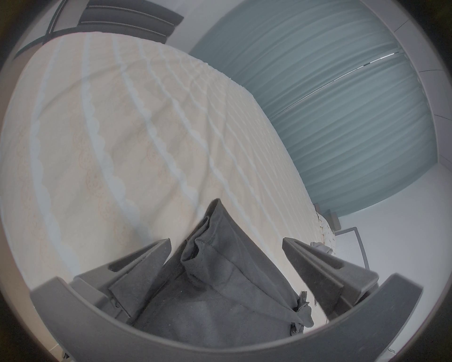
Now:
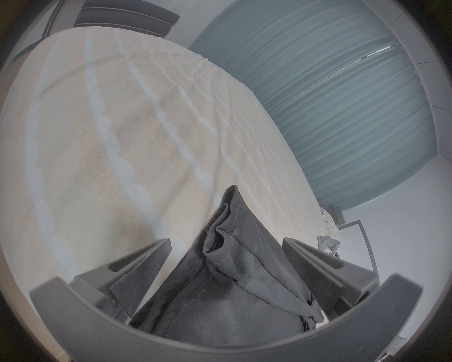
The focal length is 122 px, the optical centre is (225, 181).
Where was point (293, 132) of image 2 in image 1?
[292, 137]
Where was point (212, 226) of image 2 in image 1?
[191, 237]
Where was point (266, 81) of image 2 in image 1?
[268, 85]
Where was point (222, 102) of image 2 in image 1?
[217, 111]
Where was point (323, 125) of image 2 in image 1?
[323, 131]
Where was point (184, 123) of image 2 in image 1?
[174, 138]
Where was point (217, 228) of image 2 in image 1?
[196, 239]
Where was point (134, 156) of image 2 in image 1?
[126, 174]
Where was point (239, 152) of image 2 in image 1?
[228, 163]
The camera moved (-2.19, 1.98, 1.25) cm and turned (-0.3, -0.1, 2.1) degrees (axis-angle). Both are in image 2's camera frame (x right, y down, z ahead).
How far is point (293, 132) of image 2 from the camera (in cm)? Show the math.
Same point in image 1: (292, 137)
Lens distortion: too large to triangulate
Estimated depth ~ 127.0 cm
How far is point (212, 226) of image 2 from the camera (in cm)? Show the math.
Same point in image 1: (191, 237)
Lens distortion: too large to triangulate
Estimated depth ~ 12.7 cm
